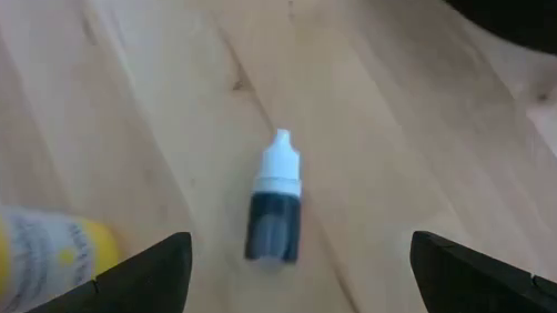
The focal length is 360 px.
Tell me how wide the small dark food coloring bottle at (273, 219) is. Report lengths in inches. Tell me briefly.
Looks like 0.6 inches.
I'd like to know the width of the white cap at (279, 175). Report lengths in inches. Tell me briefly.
Just about 0.5 inches.
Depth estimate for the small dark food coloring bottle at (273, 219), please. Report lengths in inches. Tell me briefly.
4.8 inches or so.
